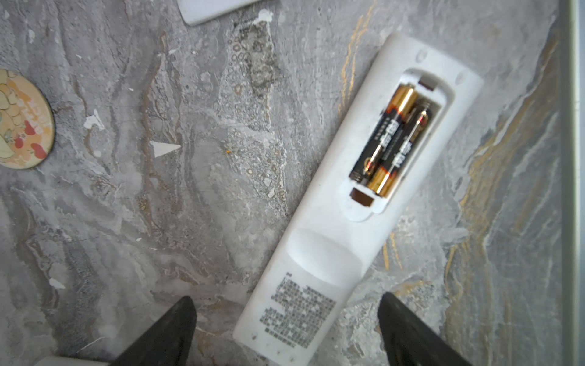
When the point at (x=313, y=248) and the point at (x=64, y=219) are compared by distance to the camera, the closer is the point at (x=313, y=248).
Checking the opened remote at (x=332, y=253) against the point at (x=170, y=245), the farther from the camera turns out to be the point at (x=170, y=245).
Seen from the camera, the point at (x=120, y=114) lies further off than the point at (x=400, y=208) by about 1.0 inches.
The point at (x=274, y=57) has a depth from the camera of 4.5 inches.
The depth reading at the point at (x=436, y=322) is 5.1 inches.
